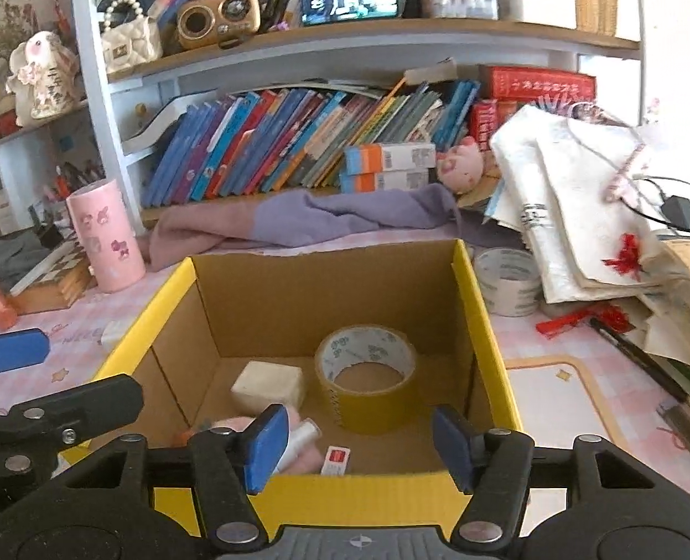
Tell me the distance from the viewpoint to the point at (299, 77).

About 76.3 centimeters

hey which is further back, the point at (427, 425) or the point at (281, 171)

The point at (281, 171)

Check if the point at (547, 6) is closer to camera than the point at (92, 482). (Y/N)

N

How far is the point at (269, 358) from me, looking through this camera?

About 39.0 centimeters

